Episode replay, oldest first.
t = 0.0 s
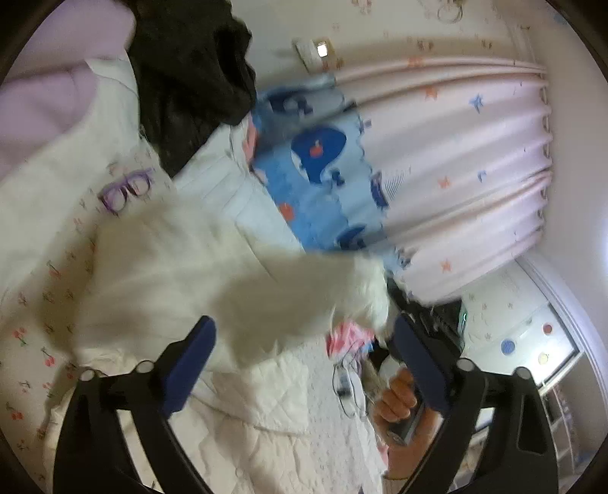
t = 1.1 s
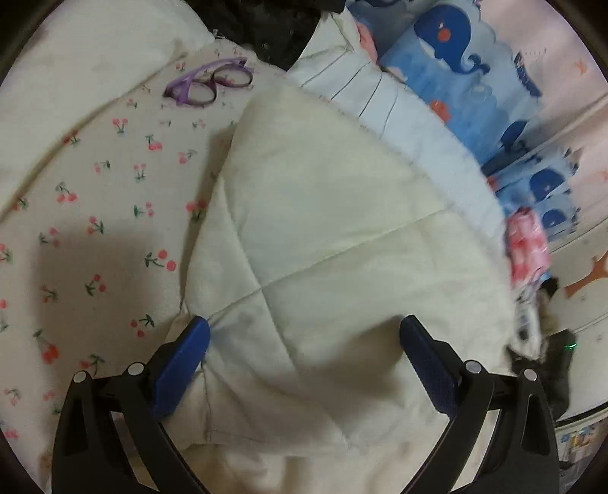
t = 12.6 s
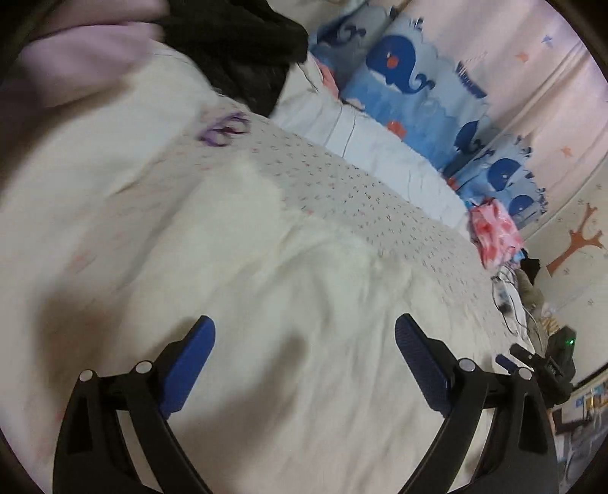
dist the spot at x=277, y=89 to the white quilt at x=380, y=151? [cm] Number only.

37.2

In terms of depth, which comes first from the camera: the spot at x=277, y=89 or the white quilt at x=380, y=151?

spot at x=277, y=89

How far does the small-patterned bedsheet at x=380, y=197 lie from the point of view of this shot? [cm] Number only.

54.2

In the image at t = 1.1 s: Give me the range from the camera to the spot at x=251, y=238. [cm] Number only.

11.2

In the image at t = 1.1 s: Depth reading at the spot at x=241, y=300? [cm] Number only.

10.5

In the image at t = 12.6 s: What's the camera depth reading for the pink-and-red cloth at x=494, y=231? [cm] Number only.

73.0

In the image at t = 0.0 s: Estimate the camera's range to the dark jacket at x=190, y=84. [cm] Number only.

29.8

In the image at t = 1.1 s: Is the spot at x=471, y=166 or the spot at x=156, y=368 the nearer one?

spot at x=156, y=368

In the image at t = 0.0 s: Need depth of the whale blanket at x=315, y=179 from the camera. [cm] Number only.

94.7

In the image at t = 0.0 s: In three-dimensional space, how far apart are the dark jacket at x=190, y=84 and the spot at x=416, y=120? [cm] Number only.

91.1

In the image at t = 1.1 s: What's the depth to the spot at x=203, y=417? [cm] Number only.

7.9

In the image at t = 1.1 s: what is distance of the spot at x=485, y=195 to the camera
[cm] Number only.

56.8

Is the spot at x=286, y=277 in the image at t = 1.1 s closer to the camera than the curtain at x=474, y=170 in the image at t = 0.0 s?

Yes

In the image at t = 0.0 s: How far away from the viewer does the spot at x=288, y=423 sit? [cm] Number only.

40.1

